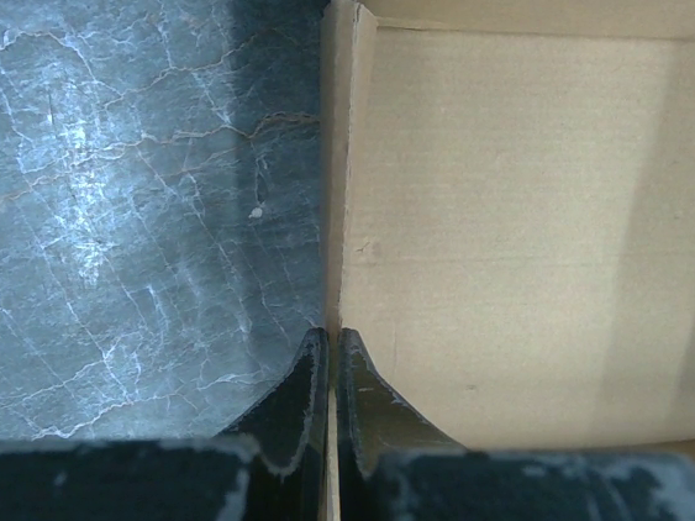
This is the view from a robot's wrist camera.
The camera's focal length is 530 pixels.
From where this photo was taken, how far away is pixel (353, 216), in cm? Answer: 19.2
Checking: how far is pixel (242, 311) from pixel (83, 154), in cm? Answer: 7.4
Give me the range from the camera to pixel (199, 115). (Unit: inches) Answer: 6.7
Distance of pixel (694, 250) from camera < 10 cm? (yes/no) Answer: no
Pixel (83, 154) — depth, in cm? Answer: 16.5
